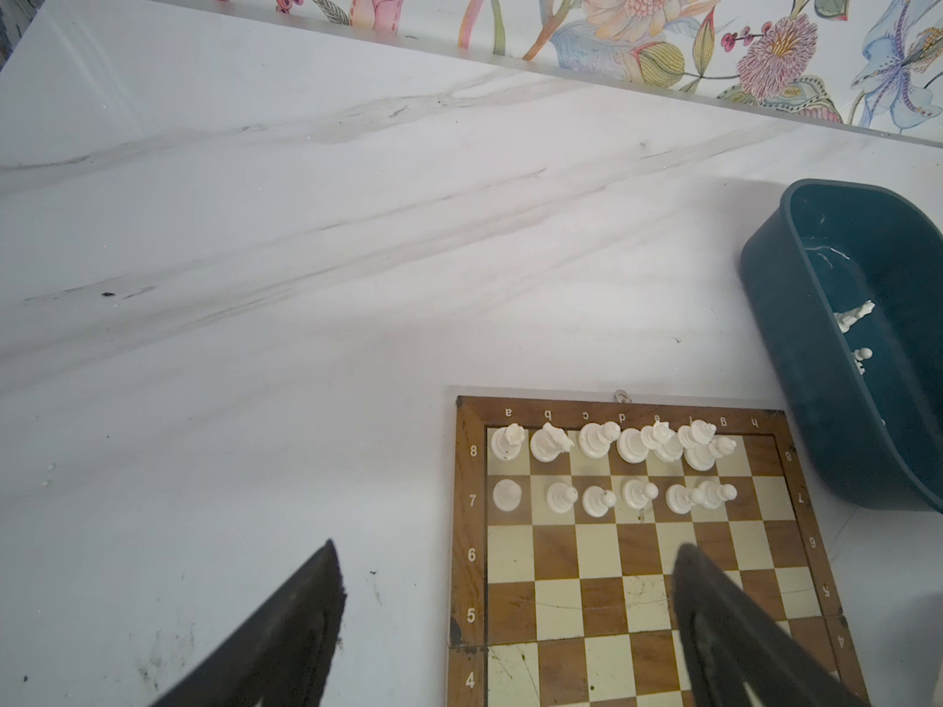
[request] Lining up with the board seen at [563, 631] — what's the left/right and up/down move for the gripper? (Unit: cm)
[reply] Right by 3.0 cm / down by 13.0 cm
[request] Along the gripper's pointing direction, how far is the fingertip plane from the board? (Unit: cm)
[reply] ~6.0 cm
